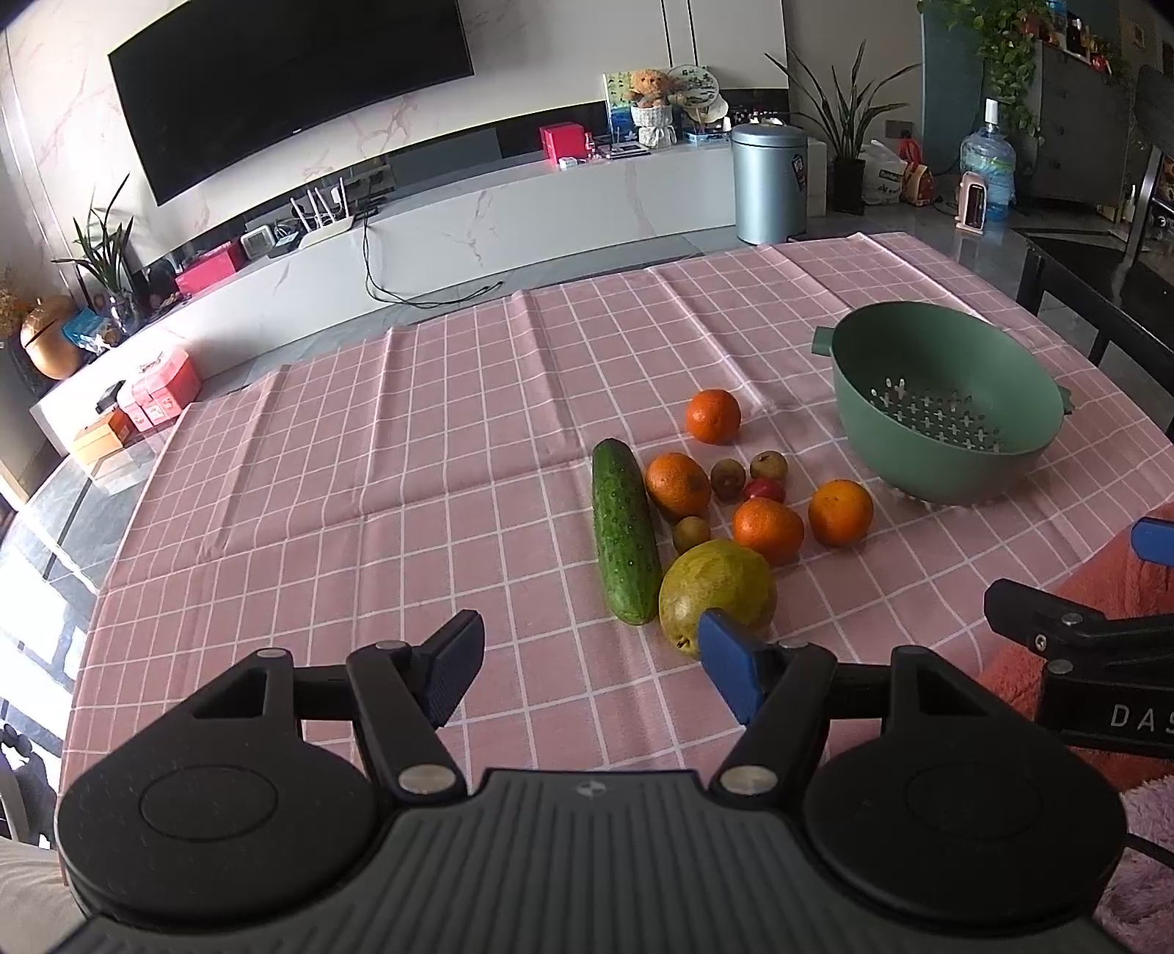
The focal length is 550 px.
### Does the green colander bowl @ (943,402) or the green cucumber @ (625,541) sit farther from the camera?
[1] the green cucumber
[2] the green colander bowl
2

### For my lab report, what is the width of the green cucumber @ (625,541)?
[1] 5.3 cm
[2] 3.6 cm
2

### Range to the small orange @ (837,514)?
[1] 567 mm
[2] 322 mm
2

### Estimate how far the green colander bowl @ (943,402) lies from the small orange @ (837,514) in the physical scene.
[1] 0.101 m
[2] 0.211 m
2

